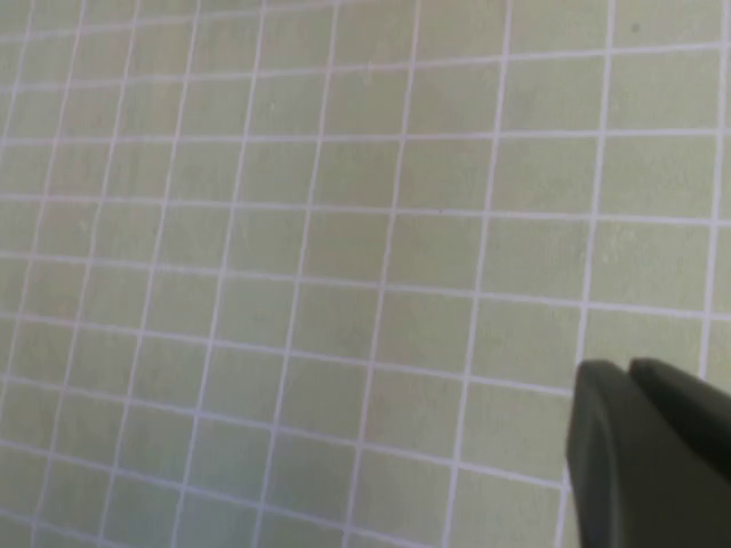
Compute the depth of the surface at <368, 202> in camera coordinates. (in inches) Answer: 14
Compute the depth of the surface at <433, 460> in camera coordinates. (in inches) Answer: 13
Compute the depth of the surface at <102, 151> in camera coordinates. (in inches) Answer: 17
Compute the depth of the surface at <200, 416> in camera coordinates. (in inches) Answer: 15
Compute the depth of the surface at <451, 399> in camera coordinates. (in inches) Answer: 13
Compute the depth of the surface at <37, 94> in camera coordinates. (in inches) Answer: 18
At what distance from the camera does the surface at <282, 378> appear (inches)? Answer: 14
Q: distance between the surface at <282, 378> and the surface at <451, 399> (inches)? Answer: 4
